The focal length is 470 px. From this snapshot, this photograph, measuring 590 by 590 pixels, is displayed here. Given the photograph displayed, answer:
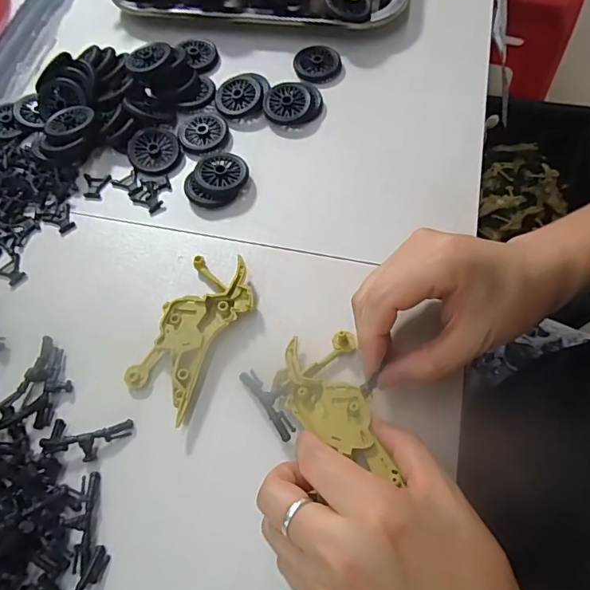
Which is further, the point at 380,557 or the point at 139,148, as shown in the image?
the point at 139,148

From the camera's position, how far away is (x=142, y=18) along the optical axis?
41.6 centimetres

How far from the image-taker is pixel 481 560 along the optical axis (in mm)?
179

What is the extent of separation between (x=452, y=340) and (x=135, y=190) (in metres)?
0.246

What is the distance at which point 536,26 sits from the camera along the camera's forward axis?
89.9 cm

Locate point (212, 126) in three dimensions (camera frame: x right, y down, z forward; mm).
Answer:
(-63, -129, 359)

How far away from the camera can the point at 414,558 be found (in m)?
0.171

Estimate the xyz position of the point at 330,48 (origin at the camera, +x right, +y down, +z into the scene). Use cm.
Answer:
(3.0, -20.7, 39.7)

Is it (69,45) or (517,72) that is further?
(517,72)

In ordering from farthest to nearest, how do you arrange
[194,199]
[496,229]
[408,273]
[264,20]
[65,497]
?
[496,229] → [264,20] → [194,199] → [65,497] → [408,273]

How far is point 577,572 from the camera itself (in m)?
0.333

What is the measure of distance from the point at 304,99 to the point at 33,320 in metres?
0.251

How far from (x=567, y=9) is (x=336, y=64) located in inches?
29.68

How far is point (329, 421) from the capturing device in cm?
24.9

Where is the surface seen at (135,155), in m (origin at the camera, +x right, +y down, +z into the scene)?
(-0.119, -0.104, 0.349)

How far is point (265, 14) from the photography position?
1.300 ft

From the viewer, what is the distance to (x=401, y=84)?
1.278 ft

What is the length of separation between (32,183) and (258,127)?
0.171 meters

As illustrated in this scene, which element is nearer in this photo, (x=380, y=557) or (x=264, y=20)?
(x=380, y=557)

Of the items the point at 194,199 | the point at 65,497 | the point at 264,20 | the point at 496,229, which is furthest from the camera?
the point at 496,229

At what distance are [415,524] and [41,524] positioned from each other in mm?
187

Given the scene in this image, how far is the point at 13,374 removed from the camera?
0.934 ft

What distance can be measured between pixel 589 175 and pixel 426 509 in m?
1.064
